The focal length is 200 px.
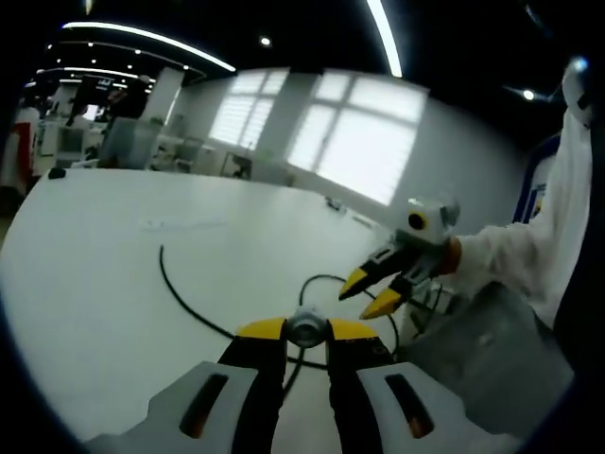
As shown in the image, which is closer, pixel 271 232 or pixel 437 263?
pixel 437 263

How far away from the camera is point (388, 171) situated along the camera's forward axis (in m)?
2.251

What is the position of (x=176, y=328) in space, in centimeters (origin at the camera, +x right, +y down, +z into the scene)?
(-17.4, 13.7, 20.6)

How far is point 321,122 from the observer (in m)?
2.600

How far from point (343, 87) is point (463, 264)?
3014 millimetres

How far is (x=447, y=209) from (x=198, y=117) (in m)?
5.466

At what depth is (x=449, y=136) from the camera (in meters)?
1.782

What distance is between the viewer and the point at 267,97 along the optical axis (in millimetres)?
2991

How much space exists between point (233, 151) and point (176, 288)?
12.177 ft

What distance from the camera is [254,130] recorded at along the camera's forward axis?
3176 mm

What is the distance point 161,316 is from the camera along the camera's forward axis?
0.682 feet

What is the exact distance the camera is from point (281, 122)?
2.909m

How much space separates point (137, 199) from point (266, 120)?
3.109 metres

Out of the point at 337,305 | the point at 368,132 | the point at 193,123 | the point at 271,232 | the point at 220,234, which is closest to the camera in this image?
the point at 337,305

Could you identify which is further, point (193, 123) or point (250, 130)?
point (193, 123)

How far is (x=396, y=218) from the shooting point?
89.11 inches

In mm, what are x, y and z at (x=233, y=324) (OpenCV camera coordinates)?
(-108, 146, 263)
